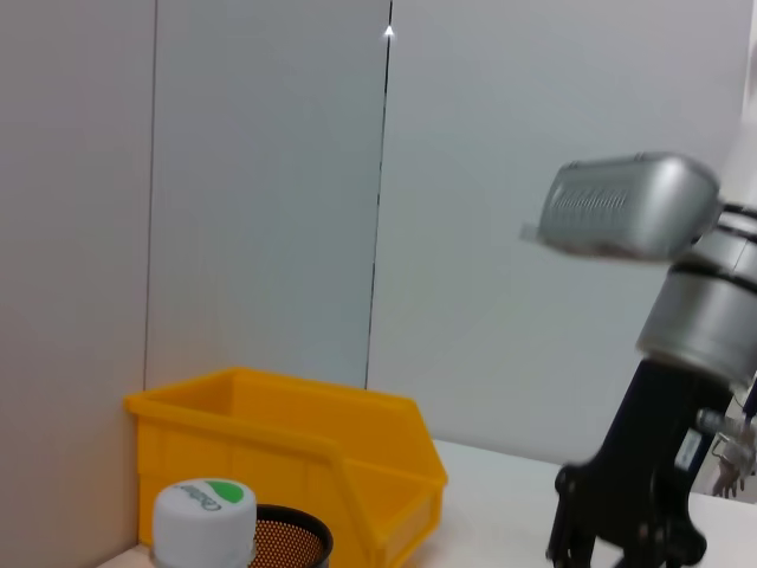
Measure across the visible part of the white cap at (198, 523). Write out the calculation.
Real size ≈ 3.1 cm
Edges: (153, 523), (254, 523)
Size in the image = 254 - 153 = 101 px
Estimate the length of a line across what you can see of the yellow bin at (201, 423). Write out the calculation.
Real size ≈ 23.7 cm
Edges: (137, 450), (443, 487)
Size in the image = √((443 - 137)² + (487 - 450)²) = 308 px
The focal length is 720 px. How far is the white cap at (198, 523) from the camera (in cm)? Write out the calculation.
Depth = focal length × real size / size in the image = 720 × 3.1 / 101 = 22.1 cm
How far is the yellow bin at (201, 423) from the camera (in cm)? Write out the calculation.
Depth = focal length × real size / size in the image = 720 × 23.7 / 308 = 55.4 cm
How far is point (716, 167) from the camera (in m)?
0.764
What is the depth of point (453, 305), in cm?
87.9
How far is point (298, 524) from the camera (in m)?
0.400
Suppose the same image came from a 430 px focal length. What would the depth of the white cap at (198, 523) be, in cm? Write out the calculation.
Depth = focal length × real size / size in the image = 430 × 3.1 / 101 = 13.2 cm
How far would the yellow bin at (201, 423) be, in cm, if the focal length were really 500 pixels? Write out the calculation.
Depth = focal length × real size / size in the image = 500 × 23.7 / 308 = 38.5 cm
